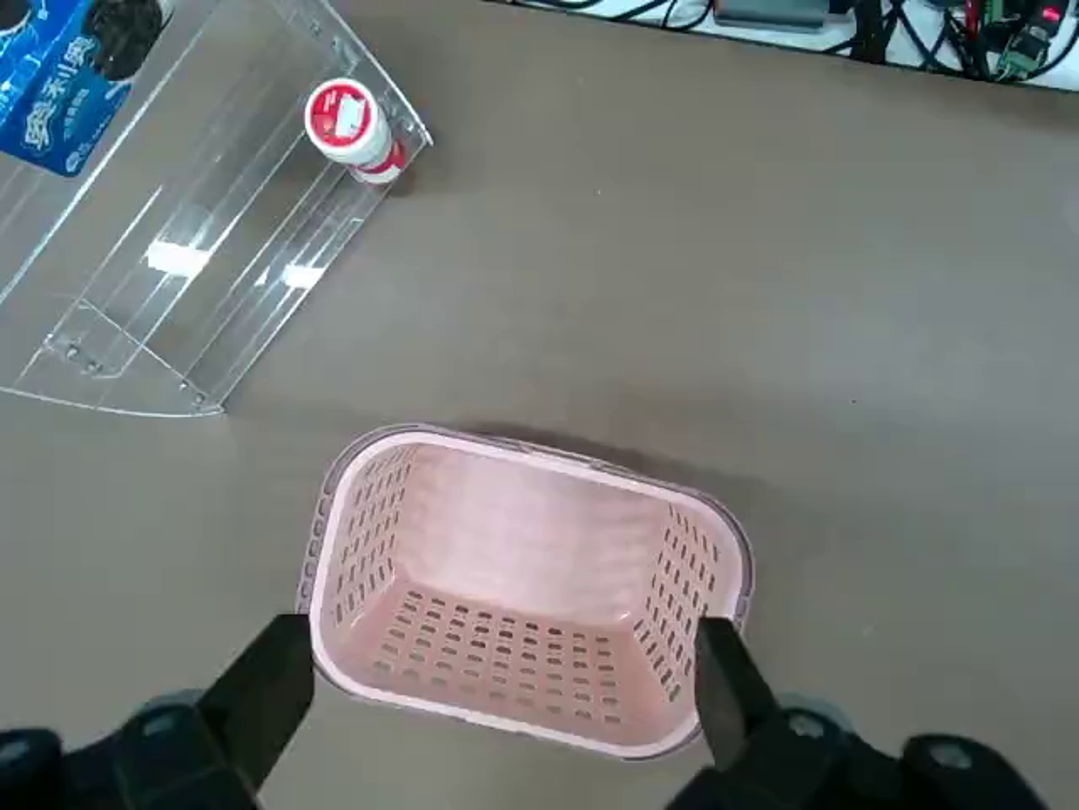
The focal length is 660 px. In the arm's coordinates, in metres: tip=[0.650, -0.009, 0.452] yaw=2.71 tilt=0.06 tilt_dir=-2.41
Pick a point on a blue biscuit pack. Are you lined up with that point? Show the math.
Blue biscuit pack: pixel (73, 54)
Spot straight below the gripper: (528, 457)
Gap right in the image ~ -0.235 m
Gap up in the image ~ 0.223 m
Image right, in the arm's axes = (cos(yaw), sin(yaw)) = (cos(2.71), sin(2.71)) = (-0.908, 0.418)
Image up, in the arm's axes = (-sin(yaw), cos(yaw)) = (-0.418, -0.908)
Move = gap right * image right + gap up * image up = -0.235 * (-0.908, 0.418) + 0.223 * (-0.418, -0.908) = (0.120, -0.301) m
New position = tip + move = (0.650, -0.009) + (0.120, -0.301) = (0.770, -0.310) m
Length of the move = sqrt(0.120**2 + (-0.301)**2) = 0.324 m
Lined up (within 0.02 m)? 0.324 >= 0.02, so no
